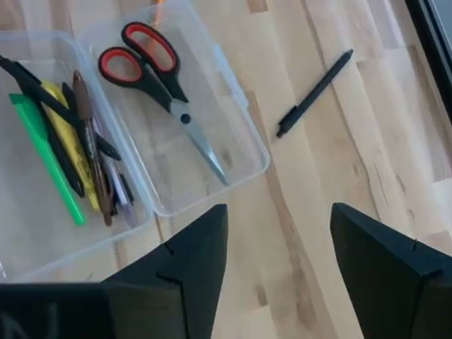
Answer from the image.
the scissors relative to gripper: Left 11.2 cm, up 2.3 cm, forward 22.7 cm.
horizontal and vertical gripper correction for the black pen @ 314,92: Right 5.3 cm, up 1.6 cm.
required lateral move for the green marker: Left.
remaining stroke from the gripper tips to the yellow pen @ 68,141: 17.2 cm.
the yellow pen @ 68,141 lateral displacement relative to the gripper: Left 18.4 cm.
